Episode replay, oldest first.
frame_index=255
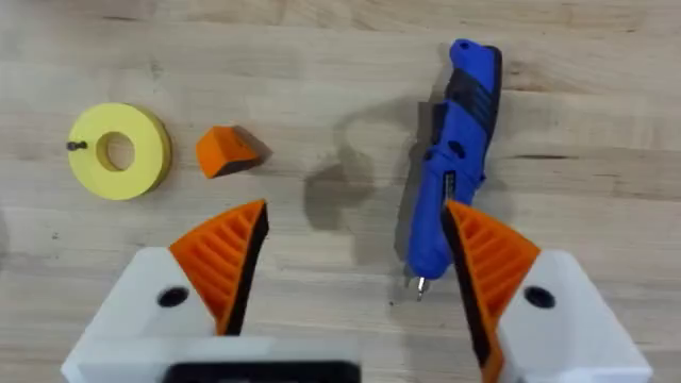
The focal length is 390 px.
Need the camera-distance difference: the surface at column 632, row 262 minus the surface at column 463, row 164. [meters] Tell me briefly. by 0.05 meters
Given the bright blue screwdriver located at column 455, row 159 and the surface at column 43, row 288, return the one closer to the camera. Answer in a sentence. The closer one is the bright blue screwdriver located at column 455, row 159.
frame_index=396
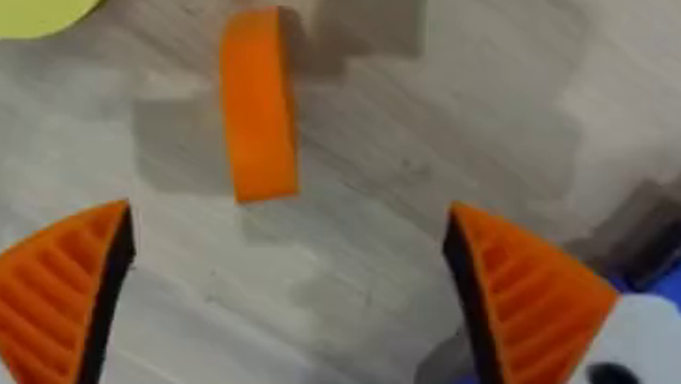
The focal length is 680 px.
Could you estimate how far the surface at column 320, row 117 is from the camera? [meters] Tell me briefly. Depth: 0.29 meters.
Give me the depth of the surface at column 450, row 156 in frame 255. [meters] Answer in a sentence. The camera is 0.32 meters from the surface at column 450, row 156 in frame 255.
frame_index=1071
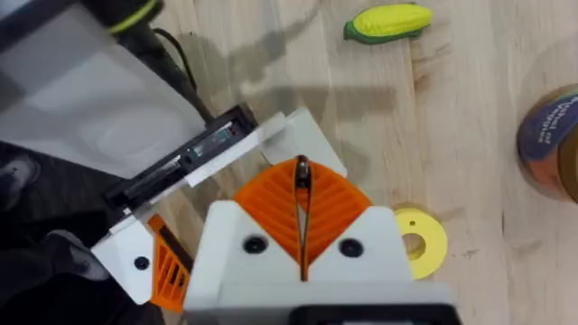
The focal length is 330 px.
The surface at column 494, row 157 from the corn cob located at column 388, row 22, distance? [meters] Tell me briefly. About 0.21 meters apart.
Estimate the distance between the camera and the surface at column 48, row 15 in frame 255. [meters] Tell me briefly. 0.36 meters.
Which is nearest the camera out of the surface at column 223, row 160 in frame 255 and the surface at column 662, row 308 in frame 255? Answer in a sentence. That's the surface at column 223, row 160 in frame 255.
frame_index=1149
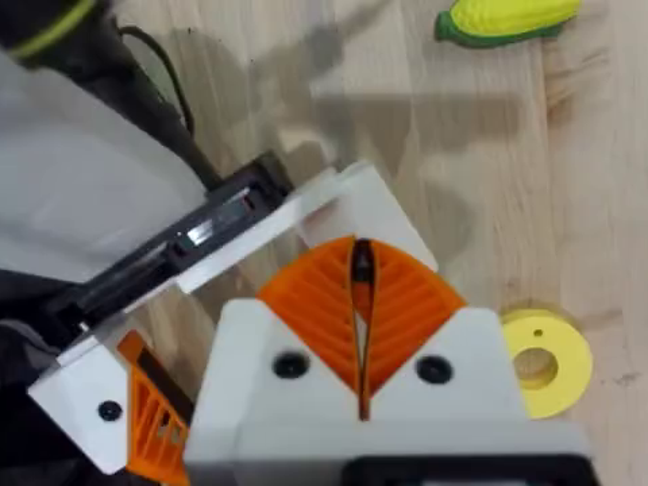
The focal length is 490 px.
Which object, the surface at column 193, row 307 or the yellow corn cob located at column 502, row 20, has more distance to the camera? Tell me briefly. Farther: the surface at column 193, row 307
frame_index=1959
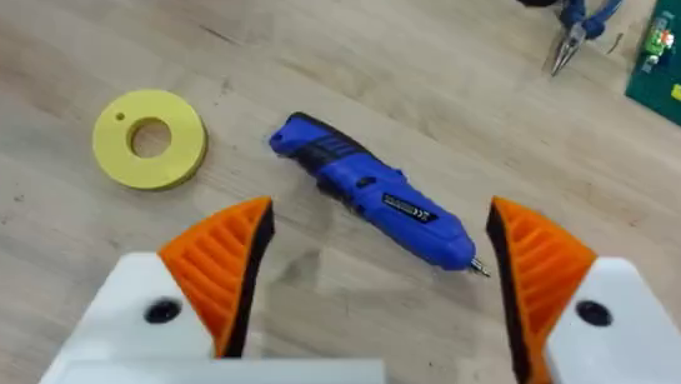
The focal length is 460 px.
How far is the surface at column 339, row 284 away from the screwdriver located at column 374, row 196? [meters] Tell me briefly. Looks like 0.09 meters.
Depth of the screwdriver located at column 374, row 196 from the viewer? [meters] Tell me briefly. 0.38 meters from the camera.
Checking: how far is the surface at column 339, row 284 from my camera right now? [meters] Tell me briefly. About 0.41 meters from the camera.
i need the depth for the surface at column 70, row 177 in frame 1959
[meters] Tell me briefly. Roughly 0.40 meters from the viewpoint.
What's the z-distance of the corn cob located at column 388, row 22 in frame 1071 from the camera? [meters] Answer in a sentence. That's 0.33 meters.
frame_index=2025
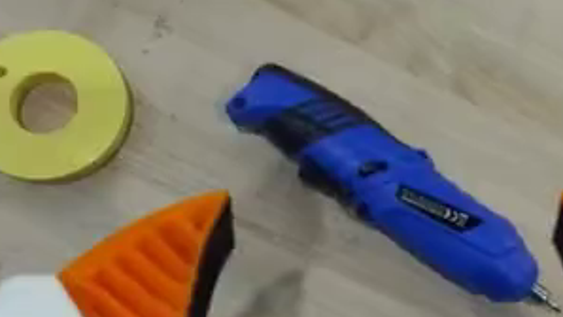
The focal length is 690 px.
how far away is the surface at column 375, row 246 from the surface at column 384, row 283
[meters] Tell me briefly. Around 0.02 meters, point to point.
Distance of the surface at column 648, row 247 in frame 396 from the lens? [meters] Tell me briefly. Close to 0.31 meters.
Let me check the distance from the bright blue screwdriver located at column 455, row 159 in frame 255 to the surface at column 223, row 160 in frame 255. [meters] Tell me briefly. 0.18 meters
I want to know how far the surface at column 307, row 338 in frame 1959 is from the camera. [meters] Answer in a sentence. It's roughly 0.40 meters from the lens.
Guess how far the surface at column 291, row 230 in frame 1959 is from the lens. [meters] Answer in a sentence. The camera is 0.41 meters from the surface at column 291, row 230 in frame 1959.
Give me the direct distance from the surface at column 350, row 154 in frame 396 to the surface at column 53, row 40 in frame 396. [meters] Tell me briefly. Around 0.13 meters, point to point.
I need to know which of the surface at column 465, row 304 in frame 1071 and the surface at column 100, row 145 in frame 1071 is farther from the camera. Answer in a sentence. My answer is the surface at column 465, row 304 in frame 1071.
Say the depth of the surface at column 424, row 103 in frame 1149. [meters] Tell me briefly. 0.35 meters.
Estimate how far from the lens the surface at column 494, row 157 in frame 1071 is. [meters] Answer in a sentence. It's about 0.39 meters away.
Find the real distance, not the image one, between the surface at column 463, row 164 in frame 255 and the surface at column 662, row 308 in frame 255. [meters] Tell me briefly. Roughly 0.26 meters.
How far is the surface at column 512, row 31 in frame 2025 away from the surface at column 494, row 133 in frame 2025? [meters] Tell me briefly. 0.07 meters
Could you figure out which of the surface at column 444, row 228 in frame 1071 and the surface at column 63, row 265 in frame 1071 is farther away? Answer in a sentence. The more distant is the surface at column 63, row 265 in frame 1071.
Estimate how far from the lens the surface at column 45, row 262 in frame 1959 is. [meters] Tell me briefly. About 0.39 meters from the camera.
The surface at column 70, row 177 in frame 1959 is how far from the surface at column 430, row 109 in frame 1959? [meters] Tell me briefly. 0.33 meters
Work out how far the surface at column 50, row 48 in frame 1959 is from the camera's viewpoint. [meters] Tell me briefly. 0.42 meters, roughly.
